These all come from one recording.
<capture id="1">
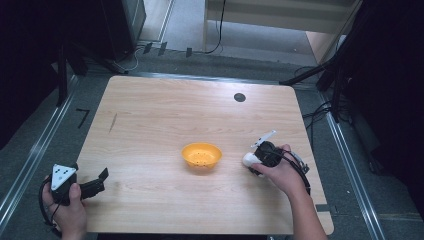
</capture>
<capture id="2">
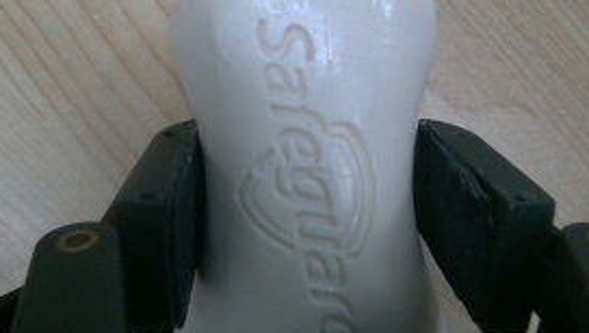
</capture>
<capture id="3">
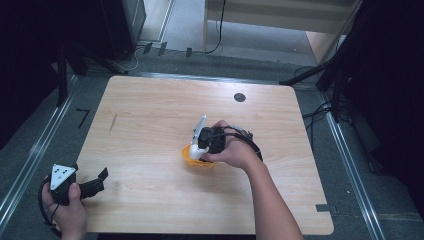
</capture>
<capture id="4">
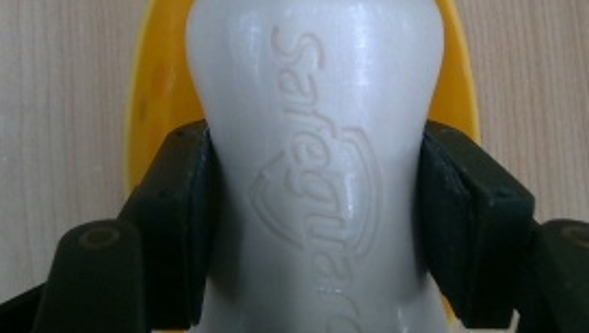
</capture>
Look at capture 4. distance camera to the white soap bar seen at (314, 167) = 7 cm
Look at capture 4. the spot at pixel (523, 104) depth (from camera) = 17 cm
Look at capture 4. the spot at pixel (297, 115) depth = 7 cm
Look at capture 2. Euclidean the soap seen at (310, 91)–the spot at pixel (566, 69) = 7 cm
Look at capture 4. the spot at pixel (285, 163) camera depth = 7 cm
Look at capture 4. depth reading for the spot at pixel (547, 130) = 17 cm
